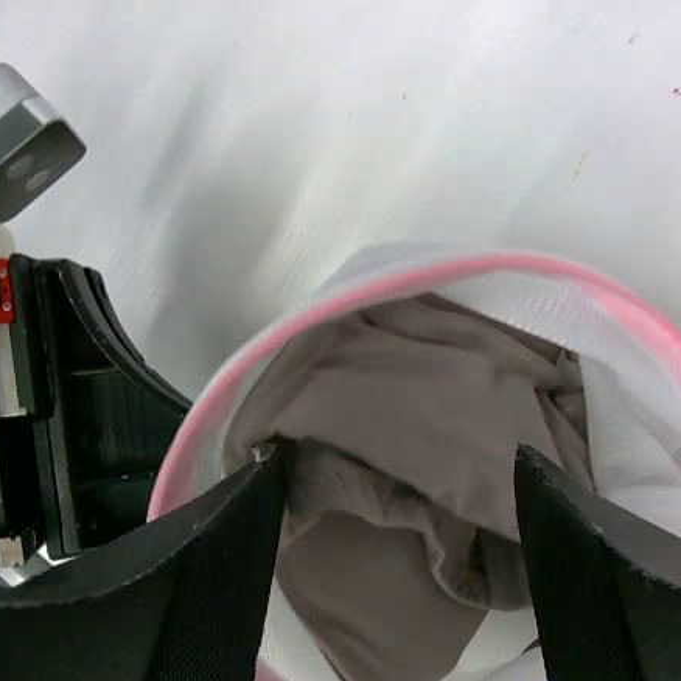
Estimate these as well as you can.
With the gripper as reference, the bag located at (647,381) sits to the right.
